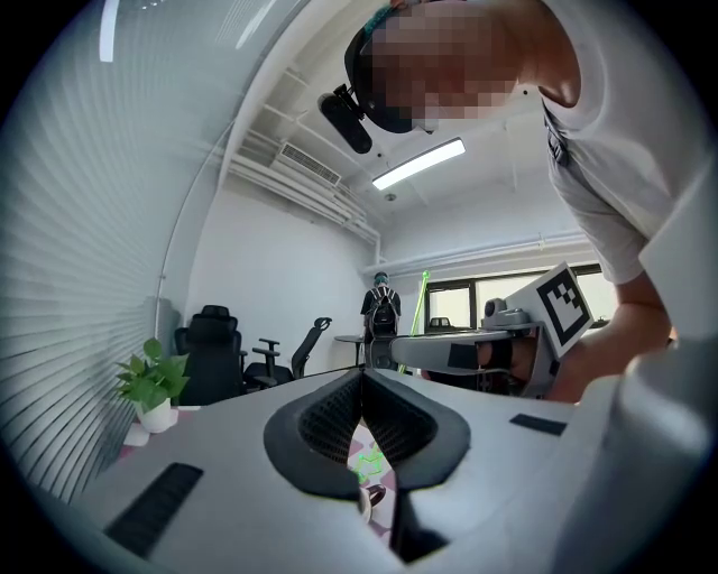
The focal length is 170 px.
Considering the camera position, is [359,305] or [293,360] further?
[359,305]

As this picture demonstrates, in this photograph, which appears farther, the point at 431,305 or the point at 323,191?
the point at 431,305

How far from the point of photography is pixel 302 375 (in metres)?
1.475

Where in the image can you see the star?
[367,470]

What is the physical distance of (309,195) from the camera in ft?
7.200

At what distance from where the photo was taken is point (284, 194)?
2107 millimetres

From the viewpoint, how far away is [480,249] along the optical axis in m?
1.914

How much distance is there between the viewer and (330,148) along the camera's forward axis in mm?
2038

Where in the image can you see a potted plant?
(152, 386)

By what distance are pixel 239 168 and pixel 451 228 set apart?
3289mm

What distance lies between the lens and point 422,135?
1.744 meters

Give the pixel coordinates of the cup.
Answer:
(376, 500)

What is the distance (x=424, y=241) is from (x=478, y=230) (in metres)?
0.967

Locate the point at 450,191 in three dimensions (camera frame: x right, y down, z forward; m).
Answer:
(1.589, -1.691, 2.602)

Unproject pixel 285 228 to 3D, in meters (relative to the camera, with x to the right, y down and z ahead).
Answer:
(-1.171, -0.874, 2.386)

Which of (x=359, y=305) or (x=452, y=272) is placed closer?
(x=452, y=272)

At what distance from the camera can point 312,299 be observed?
2620 mm

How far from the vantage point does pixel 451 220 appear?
269.8 centimetres

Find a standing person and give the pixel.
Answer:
(376,304)

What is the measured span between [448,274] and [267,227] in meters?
3.047

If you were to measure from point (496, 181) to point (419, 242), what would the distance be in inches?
70.48
